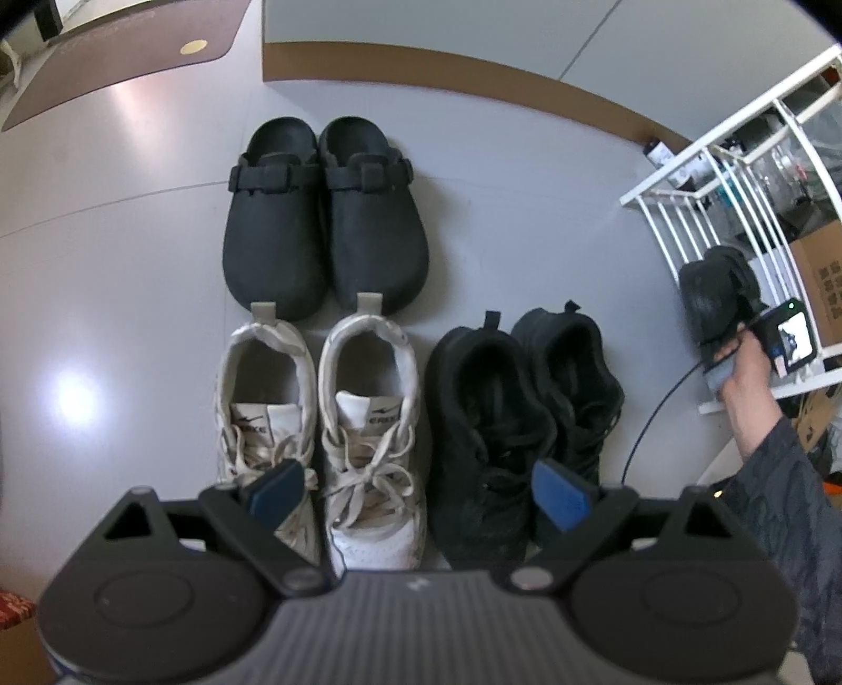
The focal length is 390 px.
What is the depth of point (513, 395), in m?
0.396
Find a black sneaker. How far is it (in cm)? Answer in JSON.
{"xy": [478, 462], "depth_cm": 34.1}
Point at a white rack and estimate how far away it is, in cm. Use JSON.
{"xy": [677, 215], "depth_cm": 66.4}
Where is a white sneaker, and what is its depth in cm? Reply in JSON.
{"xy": [264, 429], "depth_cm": 30.6}
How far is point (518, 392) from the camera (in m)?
0.391
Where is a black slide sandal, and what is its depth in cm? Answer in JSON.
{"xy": [273, 251], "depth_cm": 36.8}
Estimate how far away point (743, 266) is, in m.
0.454
